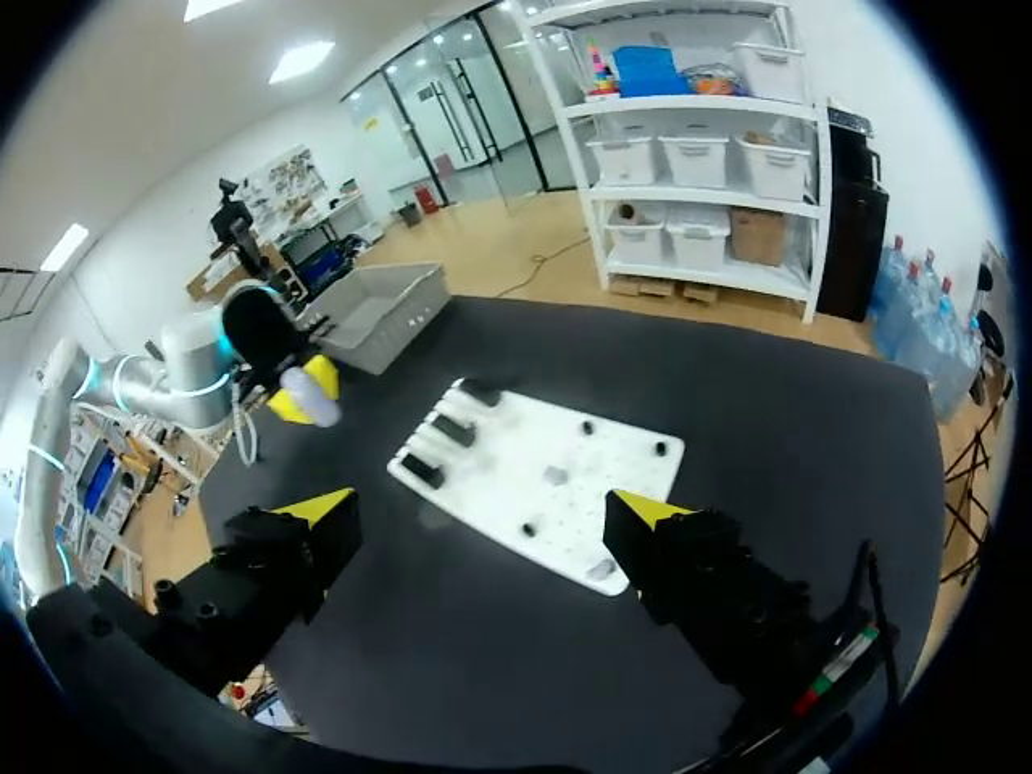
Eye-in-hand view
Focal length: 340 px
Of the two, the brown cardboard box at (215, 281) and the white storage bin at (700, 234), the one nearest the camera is the white storage bin.
